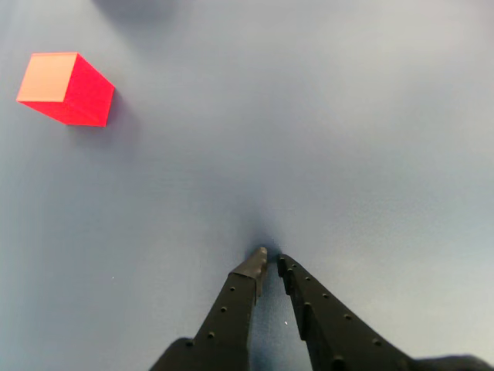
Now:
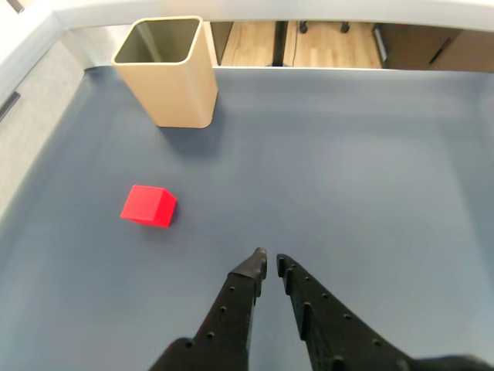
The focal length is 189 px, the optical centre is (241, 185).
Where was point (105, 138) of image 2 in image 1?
out of view
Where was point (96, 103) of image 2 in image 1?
out of view
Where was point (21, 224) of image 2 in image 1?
out of view
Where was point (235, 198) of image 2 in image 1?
[203, 79]
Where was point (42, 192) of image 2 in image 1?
out of view
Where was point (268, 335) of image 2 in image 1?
hidden
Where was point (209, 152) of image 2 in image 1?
[156, 0]
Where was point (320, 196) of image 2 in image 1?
[340, 73]
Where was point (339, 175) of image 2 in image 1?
[372, 39]
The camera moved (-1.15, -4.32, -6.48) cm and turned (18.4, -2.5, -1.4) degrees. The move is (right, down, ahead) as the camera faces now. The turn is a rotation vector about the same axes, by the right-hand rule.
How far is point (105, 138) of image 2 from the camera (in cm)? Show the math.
Same point in image 1: out of view, so can't triangulate
Depth ~ 25.5 cm
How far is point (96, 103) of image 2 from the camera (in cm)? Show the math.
Same point in image 1: out of view, so can't triangulate
Depth ~ 28.5 cm
